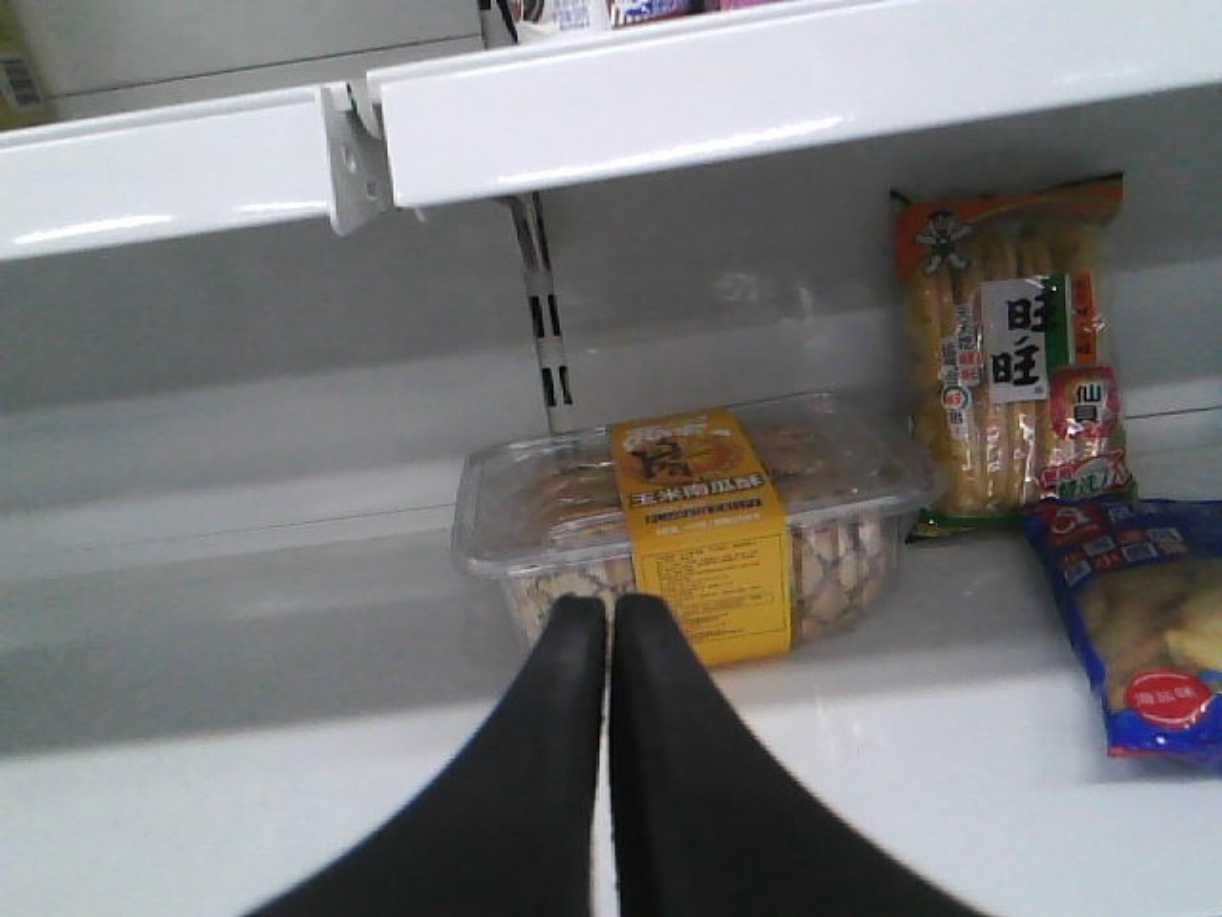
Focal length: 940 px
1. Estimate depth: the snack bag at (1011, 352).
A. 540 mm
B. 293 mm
A.
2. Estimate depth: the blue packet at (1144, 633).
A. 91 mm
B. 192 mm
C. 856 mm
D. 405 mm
D.
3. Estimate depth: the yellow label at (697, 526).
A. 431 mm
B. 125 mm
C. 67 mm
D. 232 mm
A.
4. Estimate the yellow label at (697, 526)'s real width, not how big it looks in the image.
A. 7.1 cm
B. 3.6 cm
A.
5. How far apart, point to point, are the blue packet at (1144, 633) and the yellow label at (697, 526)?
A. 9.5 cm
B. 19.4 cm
B.
